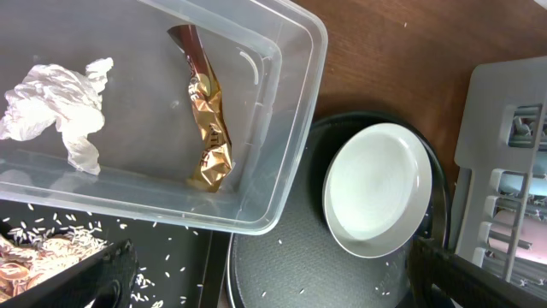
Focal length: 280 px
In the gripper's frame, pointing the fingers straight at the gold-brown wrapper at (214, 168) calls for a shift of 59 mm left and 62 mm down.
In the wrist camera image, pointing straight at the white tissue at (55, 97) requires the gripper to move up.
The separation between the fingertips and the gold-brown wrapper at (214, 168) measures 193 mm.
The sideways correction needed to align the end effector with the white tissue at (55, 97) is 166 mm left.
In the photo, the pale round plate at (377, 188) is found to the right of the gripper.
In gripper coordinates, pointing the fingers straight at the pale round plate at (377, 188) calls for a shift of 149 mm right and 147 mm down.
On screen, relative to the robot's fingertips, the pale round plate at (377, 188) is higher.
